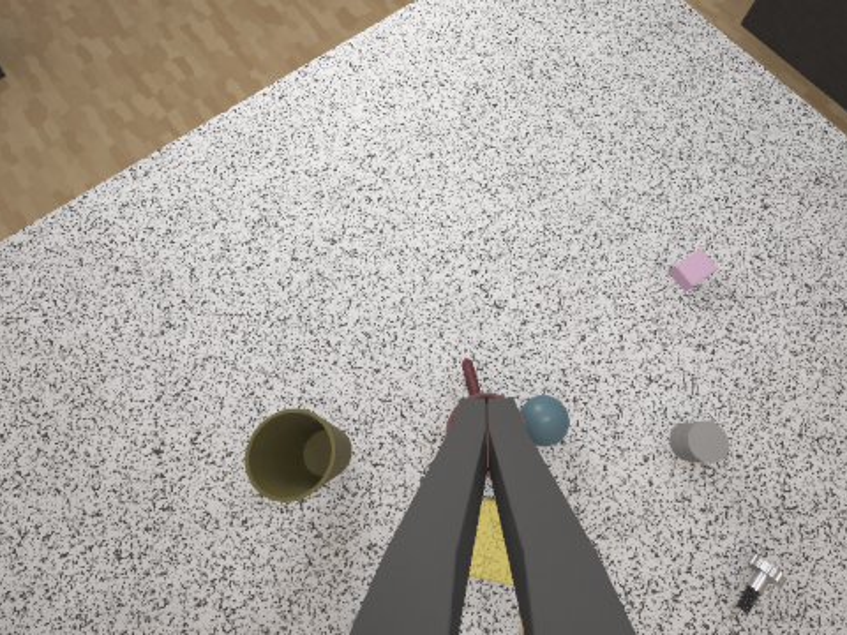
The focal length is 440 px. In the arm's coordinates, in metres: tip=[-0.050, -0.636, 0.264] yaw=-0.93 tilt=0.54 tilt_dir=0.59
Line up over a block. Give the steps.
Block: pixel (692, 270)
Spot straight below the gripper: (477, 435)
Offset right in the image ≈ 0.225 m
Offset up in the image ≈ 0.163 m
Image right, in the arm's axes = (cos(yaw), sin(yaw)) = (cos(-0.93), sin(-0.93)) = (0.598, -0.802)
Image up, in the arm's axes = (-sin(yaw), cos(yaw)) = (0.802, 0.598)
Move = offset right · image right + offset up · image up = 0.225 · (0.598, -0.802) + 0.163 · (0.802, 0.598) = (0.265, -0.083) m
Goal = tip + move = (-0.050, -0.636) + (0.265, -0.083) = (0.215, -0.719) m
Length of the move = √(0.265² + (-0.083)²) = 0.278 m
Lined up before moving (within 0.02 m)? 0.278 ≥ 0.02, so no
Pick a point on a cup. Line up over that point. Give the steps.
Cup: pixel (295, 455)
Spot straight below the gripper: (477, 435)
Offset right in the image ≈ -0.167 m
Offset up in the image ≈ -0.016 m
Image right, in the arm's axes = (cos(yaw), sin(yaw)) = (cos(-0.93), sin(-0.93)) = (0.598, -0.802)
Image up, in the arm's axes = (-sin(yaw), cos(yaw)) = (0.802, 0.598)
Move = offset right · image right + offset up · image up = -0.167 · (0.598, -0.802) + (-0.016) · (0.802, 0.598) = (-0.113, 0.124) m
Goal = tip + move = (-0.050, -0.636) + (-0.113, 0.124) = (-0.163, -0.512) m
Length of the move = √((-0.113)² + 0.124²) = 0.168 m
Lined up before moving (within 0.02 m)? 0.168 ≥ 0.02, so no
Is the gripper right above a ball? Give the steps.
Ball: pixel (546, 420)
Spot straight below the gripper: (477, 435)
Offset right in the image ≈ 0.060 m
Offset up in the image ≈ 0.012 m
Image right, in the arm's axes = (cos(yaw), sin(yaw)) = (cos(-0.93), sin(-0.93)) = (0.598, -0.802)
Image up, in the arm's axes = (-sin(yaw), cos(yaw)) = (0.802, 0.598)
Move = offset right · image right + offset up · image up = 0.060 · (0.598, -0.802) + 0.012 · (0.802, 0.598) = (0.046, -0.041) m
Goal = tip + move = (-0.050, -0.636) + (0.046, -0.041) = (-0.004, -0.677) m
Length of the move = √(0.046² + (-0.041)²) = 0.062 m
Lined up (within 0.02 m)? 0.062 ≥ 0.02, so no
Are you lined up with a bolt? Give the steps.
Bolt: pixel (757, 582)
Spot straight below the gripper: (477, 435)
Offset right in the image ≈ 0.240 m
Offset up in the image ≈ -0.125 m
Image right, in the arm's axes = (cos(yaw), sin(yaw)) = (cos(-0.93), sin(-0.93)) = (0.598, -0.802)
Image up, in the arm's axes = (-sin(yaw), cos(yaw)) = (0.802, 0.598)
Move = offset right · image right + offset up · image up = 0.240 · (0.598, -0.802) + (-0.125) · (0.802, 0.598) = (0.043, -0.267) m
Goal = tip + move = (-0.050, -0.636) + (0.043, -0.267) = (-0.007, -0.903) m
Length of the move = √(0.043² + (-0.267)²) = 0.270 m
Lined up (within 0.02 m)? 0.270 ≥ 0.02, so no
